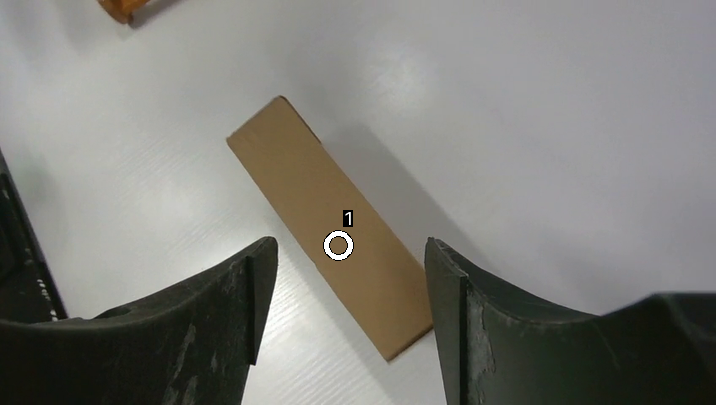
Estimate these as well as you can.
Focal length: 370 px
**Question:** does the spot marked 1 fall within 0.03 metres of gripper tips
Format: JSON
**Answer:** {"result": false}

